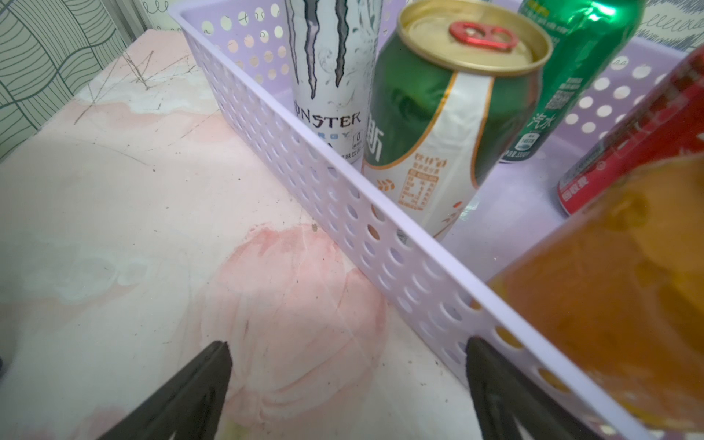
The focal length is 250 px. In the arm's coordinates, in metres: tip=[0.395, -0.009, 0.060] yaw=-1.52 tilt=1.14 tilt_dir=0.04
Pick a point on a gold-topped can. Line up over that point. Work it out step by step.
Gold-topped can: pixel (458, 74)
Going straight down, the gripper lands at: (345, 372)
Error right in the image ~ 0.034 m
Error up in the image ~ 0.065 m
Image right, in the arm's axes = (cos(yaw), sin(yaw)) = (cos(-1.52), sin(-1.52)) = (0.051, -0.999)
Image up, in the arm's axes = (-sin(yaw), cos(yaw)) = (0.999, 0.051)
Move = error right * image right + error up * image up = 0.034 * (0.051, -0.999) + 0.065 * (0.999, 0.051) = (0.067, -0.031) m
New position = tip + move = (0.395, -0.009) + (0.067, -0.031) = (0.462, -0.040) m
Length of the move = sqrt(0.067**2 + (-0.031)**2) = 0.074 m
Lined up before the move (within 0.02 m)? 0.074 >= 0.02, so no
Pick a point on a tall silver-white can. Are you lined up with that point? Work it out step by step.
Tall silver-white can: pixel (333, 28)
Going straight down, the gripper lands at: (345, 372)
Error right in the image ~ -0.009 m
Error up in the image ~ 0.128 m
Image right, in the arm's axes = (cos(yaw), sin(yaw)) = (cos(-1.52), sin(-1.52)) = (0.051, -0.999)
Image up, in the arm's axes = (-sin(yaw), cos(yaw)) = (0.999, 0.051)
Move = error right * image right + error up * image up = -0.009 * (0.051, -0.999) + 0.128 * (0.999, 0.051) = (0.127, 0.016) m
New position = tip + move = (0.395, -0.009) + (0.127, 0.016) = (0.522, 0.007) m
Length of the move = sqrt(0.127**2 + 0.016**2) = 0.128 m
Lined up (within 0.02 m)? 0.128 >= 0.02, so no
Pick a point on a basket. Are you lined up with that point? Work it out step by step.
Basket: pixel (235, 32)
Going straight down, the gripper lands at: (345, 372)
Error right in the image ~ -0.092 m
Error up in the image ~ 0.214 m
Image right, in the arm's axes = (cos(yaw), sin(yaw)) = (cos(-1.52), sin(-1.52)) = (0.051, -0.999)
Image up, in the arm's axes = (-sin(yaw), cos(yaw)) = (0.999, 0.051)
Move = error right * image right + error up * image up = -0.092 * (0.051, -0.999) + 0.214 * (0.999, 0.051) = (0.209, 0.103) m
New position = tip + move = (0.395, -0.009) + (0.209, 0.103) = (0.604, 0.094) m
Length of the move = sqrt(0.209**2 + 0.103**2) = 0.233 m
Lined up (within 0.02 m)? 0.233 >= 0.02, so no
